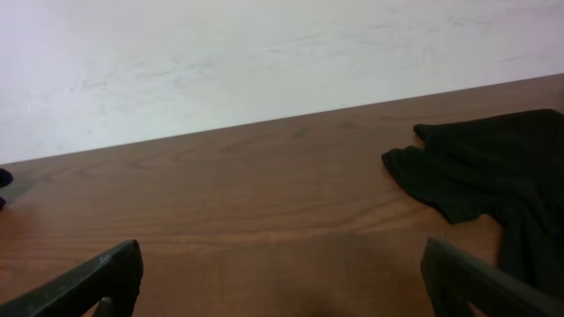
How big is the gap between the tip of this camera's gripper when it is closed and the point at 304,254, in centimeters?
21.7

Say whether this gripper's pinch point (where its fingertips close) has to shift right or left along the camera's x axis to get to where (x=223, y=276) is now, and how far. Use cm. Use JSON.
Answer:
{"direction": "left", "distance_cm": 5.7}

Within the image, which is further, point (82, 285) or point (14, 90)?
point (14, 90)

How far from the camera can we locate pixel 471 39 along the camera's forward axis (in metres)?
0.518

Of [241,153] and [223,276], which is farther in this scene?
[241,153]

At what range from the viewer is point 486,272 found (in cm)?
6.9

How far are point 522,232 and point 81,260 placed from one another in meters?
0.485

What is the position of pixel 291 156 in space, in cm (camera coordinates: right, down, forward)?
(1.9, -0.2, 47.3)

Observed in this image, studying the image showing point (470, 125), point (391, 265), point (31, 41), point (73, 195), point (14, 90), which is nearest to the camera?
point (391, 265)

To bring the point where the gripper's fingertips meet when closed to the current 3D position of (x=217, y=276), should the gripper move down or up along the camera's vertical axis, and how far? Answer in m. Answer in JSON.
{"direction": "down", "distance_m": 0.089}

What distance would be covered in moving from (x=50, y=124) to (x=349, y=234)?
2.242 feet

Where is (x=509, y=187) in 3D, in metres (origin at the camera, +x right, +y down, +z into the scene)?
(0.253, 0.033, 0.311)

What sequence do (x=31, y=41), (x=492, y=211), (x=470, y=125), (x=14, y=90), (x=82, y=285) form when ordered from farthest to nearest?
1. (x=14, y=90)
2. (x=31, y=41)
3. (x=470, y=125)
4. (x=492, y=211)
5. (x=82, y=285)

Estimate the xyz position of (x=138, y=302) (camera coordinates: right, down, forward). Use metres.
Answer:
(-0.141, 0.145, 0.283)

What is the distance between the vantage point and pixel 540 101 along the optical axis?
474mm

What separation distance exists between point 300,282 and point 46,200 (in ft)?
1.594

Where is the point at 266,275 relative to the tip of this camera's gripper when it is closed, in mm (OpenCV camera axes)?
(-13, 83, 191)

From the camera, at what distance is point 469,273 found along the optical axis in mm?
73

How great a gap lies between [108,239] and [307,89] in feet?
1.384

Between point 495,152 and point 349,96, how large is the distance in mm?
277

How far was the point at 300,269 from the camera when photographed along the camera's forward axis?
0.284 m

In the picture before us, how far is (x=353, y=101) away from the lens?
0.584 metres

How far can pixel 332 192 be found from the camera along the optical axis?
1.237 feet

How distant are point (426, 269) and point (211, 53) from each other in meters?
0.531

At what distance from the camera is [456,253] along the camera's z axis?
0.260 ft

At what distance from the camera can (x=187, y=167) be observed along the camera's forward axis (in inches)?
19.80

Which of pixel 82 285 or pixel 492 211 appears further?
pixel 492 211
